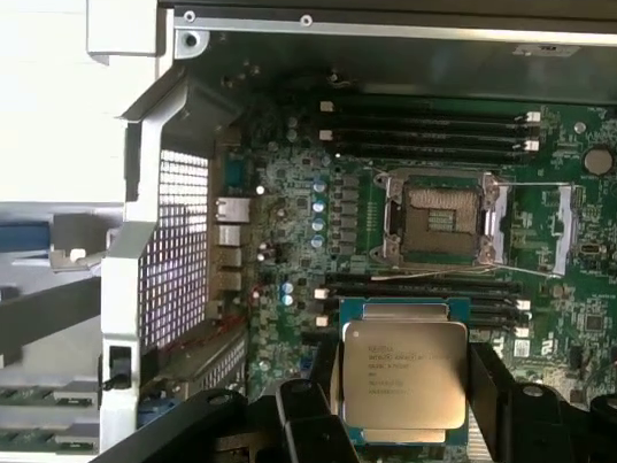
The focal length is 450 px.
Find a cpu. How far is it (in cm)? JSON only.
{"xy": [405, 375], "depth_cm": 13.6}
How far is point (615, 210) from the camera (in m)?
0.339
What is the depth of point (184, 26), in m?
0.193
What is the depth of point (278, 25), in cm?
19.1
